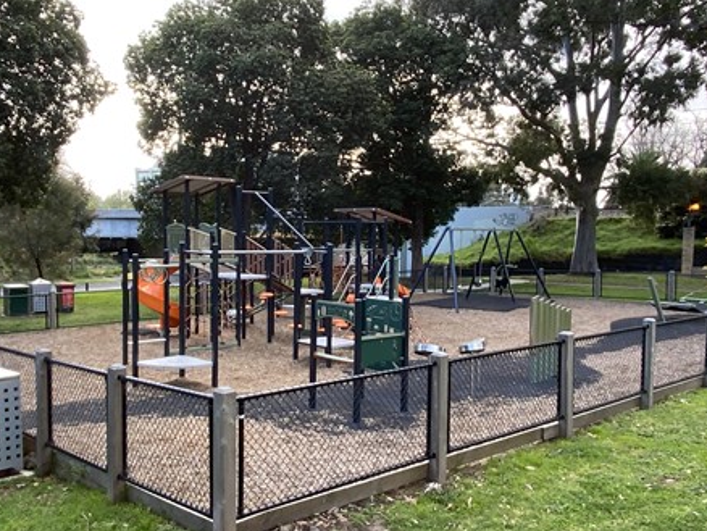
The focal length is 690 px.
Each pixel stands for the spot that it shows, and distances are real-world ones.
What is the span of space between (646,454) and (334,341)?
17.3 feet

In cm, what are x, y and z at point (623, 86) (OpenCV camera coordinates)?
(1113, -738, 2928)

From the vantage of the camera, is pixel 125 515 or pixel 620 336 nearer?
pixel 125 515

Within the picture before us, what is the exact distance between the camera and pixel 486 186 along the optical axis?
33068mm

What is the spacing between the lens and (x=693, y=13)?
2696 centimetres

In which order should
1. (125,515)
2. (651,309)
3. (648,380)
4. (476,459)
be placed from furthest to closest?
(651,309), (648,380), (476,459), (125,515)

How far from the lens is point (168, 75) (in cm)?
2531

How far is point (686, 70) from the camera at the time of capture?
93.5ft

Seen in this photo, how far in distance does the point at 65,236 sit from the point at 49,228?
95cm

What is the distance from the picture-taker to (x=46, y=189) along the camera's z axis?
76.4 ft

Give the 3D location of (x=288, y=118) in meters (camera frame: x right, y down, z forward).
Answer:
(-2.27, -5.05, 23.78)

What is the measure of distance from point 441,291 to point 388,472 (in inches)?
914

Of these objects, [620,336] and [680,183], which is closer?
[620,336]

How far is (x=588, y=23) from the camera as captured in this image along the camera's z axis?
86.1 ft

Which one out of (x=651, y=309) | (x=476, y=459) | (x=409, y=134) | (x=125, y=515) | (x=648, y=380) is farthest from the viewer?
(x=409, y=134)

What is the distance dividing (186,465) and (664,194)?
30203 millimetres

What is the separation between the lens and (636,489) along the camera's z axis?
5.87 metres

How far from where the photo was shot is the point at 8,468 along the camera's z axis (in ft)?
20.4

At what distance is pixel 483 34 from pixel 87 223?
2862cm

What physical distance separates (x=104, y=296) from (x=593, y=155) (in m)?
22.1

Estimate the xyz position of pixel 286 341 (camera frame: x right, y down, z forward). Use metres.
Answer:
(-1.44, 1.62, 14.63)

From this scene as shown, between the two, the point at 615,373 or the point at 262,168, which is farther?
the point at 262,168

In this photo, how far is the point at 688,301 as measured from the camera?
2220 centimetres
